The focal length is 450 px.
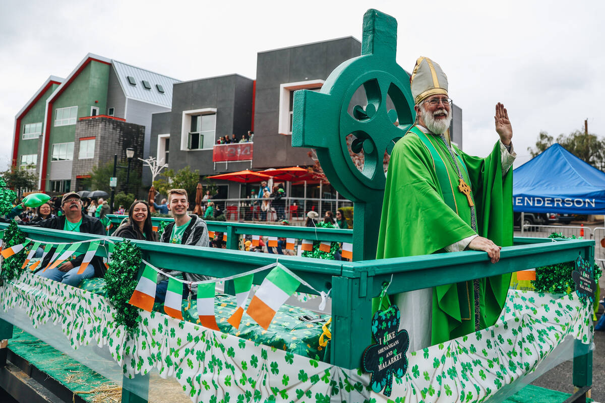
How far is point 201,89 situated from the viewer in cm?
2350

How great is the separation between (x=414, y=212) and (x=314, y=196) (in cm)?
1836

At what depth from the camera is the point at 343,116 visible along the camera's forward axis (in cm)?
282

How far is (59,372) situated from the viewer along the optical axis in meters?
3.52

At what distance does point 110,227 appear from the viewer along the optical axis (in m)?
8.27

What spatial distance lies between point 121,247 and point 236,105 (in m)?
20.9

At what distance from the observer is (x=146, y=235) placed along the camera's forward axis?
15.5 ft

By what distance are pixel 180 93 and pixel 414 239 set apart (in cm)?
2362

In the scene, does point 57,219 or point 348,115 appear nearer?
point 348,115

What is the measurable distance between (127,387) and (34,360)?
1.79 metres

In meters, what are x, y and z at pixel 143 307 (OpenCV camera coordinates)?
(-0.85, 0.57, 2.41)

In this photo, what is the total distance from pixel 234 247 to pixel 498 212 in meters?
3.10

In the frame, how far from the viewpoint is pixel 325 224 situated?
650 cm

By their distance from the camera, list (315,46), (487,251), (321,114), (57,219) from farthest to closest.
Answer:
(315,46) > (57,219) > (321,114) > (487,251)

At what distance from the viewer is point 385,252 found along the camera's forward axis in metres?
2.51

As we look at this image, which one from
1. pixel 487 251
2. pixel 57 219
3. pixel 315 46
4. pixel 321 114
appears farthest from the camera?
pixel 315 46

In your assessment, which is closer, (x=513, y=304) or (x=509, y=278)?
(x=509, y=278)

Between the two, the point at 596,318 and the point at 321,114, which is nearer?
the point at 321,114

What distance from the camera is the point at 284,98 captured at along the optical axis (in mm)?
19953

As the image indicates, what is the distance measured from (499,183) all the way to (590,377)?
1647 millimetres

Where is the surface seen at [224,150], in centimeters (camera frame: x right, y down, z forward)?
(-383, -248, 2212)

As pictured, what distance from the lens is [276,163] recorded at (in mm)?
20172

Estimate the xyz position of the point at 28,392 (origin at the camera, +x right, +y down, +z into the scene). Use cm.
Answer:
(-215, 150, 355)
